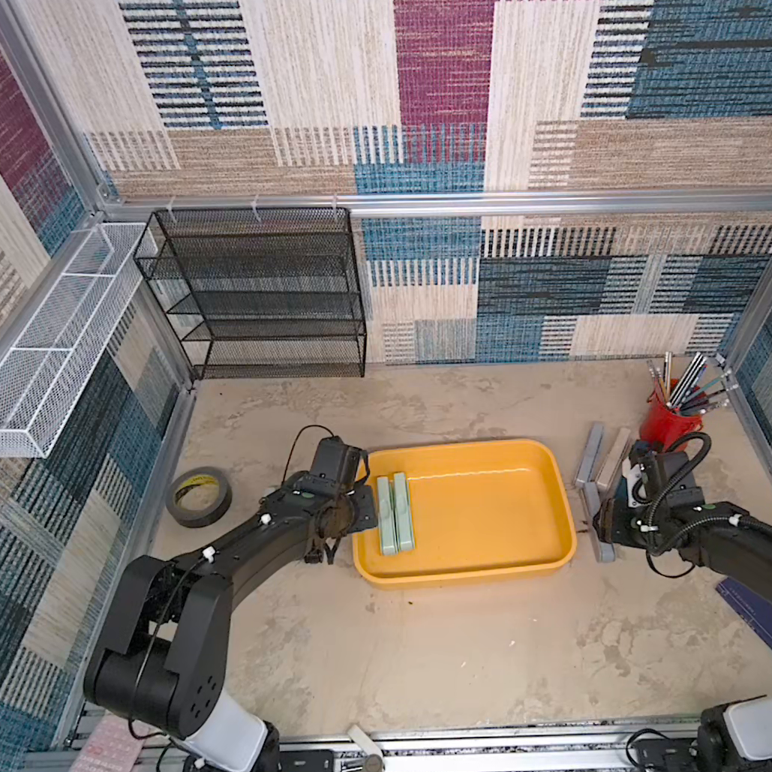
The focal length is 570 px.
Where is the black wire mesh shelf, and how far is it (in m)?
(243, 292), 1.110 m
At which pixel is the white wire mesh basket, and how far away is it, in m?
(25, 404), 0.721 m
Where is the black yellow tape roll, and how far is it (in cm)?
(197, 499), 103.1 cm
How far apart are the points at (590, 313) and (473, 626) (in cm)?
67.1
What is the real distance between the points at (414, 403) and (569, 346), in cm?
36.9
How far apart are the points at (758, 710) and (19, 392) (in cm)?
94.9
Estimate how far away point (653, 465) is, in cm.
75.4
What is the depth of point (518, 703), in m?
0.810
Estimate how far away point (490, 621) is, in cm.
88.8
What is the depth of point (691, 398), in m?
1.041
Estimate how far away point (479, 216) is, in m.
1.005
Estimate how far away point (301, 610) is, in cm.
89.8
